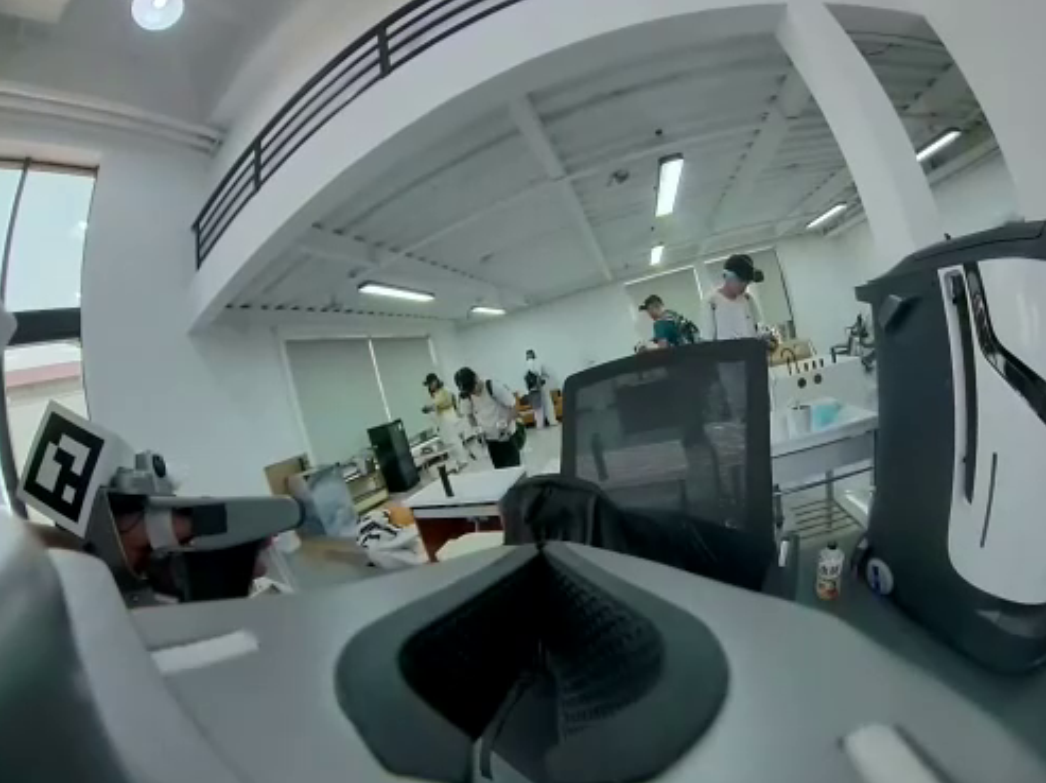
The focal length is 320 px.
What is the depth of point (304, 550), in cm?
258.7
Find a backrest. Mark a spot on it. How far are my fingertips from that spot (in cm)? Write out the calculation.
Where the fingertips would meet: at (523, 540), depth ~ 10.7 cm
Backrest: at (669, 429), depth ~ 62.8 cm
Ahead = object depth - fingertip depth = 62.8 - 10.7 = 52.1 cm
Right of the fingertips ~ 26.3 cm
Down from the fingertips ~ 3.0 cm
Straight-line distance = sqrt(ahead**2 + right**2 + down**2) = sqrt(52.1**2 + 26.3**2 + 3.0**2) = 58.4 cm
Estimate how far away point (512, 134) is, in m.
1.880
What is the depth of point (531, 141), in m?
1.748
